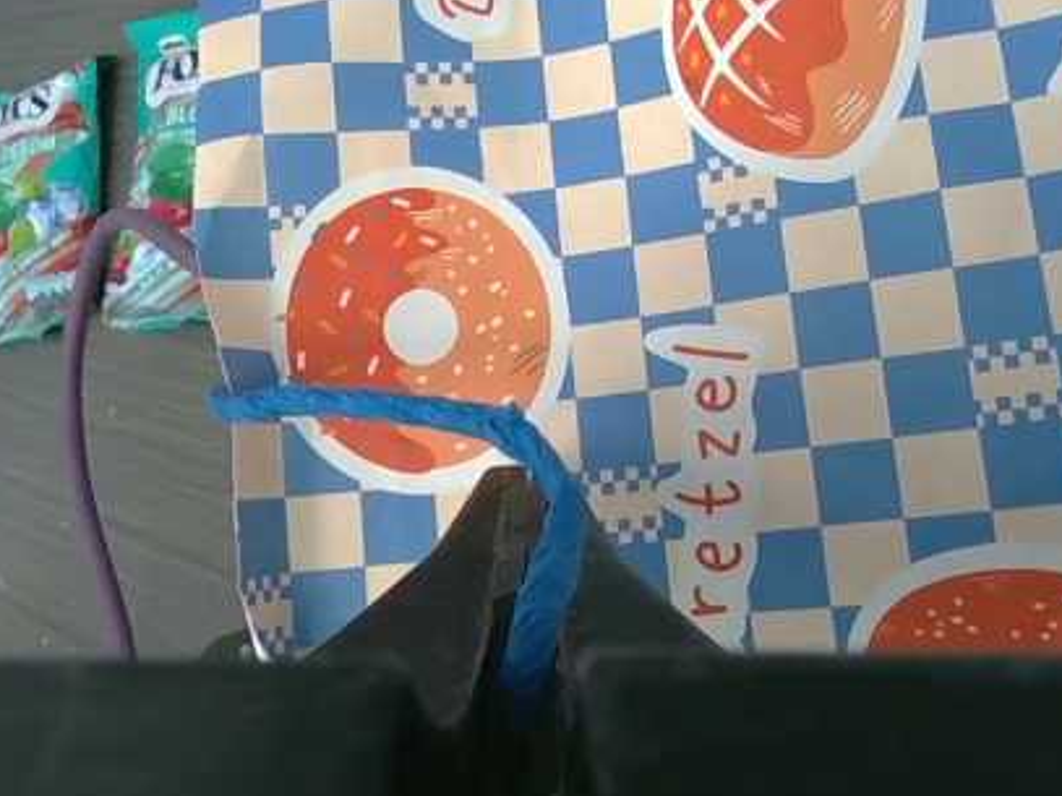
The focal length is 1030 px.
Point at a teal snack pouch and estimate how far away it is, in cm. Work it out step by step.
Pixel: (30, 160)
Edges: (31, 90), (31, 337)
Span in pixels = 337 - 90 = 247 px
Actual span ≈ 14.4 cm
Distance = focal length * actual span / span in pixels = 1030 * 14.4 / 247 = 60.0 cm
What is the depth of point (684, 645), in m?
0.084
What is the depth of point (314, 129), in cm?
18.0
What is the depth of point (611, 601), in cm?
9.3
